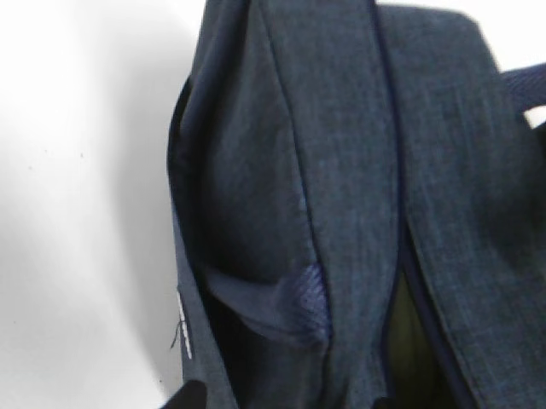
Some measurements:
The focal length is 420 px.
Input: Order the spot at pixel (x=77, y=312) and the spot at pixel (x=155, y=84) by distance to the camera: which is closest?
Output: the spot at pixel (x=77, y=312)
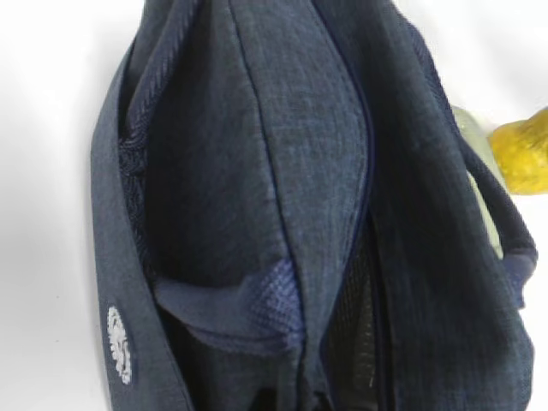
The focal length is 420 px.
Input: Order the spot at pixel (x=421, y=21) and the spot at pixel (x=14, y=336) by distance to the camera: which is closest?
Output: the spot at pixel (x=14, y=336)
